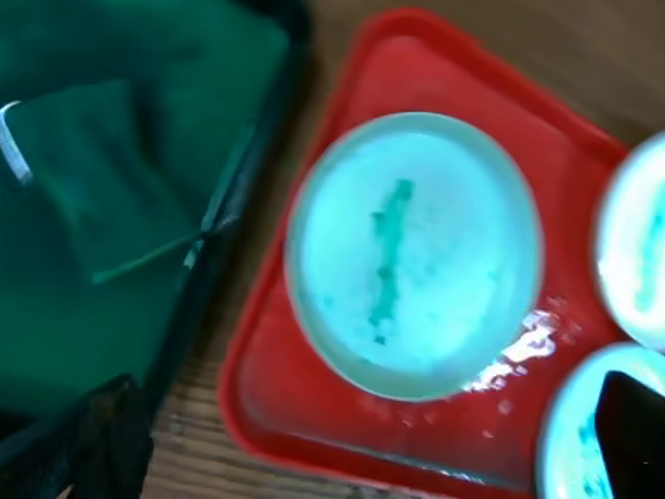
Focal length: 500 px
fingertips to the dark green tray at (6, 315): 24 cm
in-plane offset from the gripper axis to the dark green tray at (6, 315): 18 cm to the left; 8 cm down
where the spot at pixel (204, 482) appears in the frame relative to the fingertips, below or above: Below
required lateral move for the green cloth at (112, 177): Left
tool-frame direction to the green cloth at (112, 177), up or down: Down
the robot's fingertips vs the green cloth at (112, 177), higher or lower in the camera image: Lower
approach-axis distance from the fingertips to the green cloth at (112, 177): 18 cm
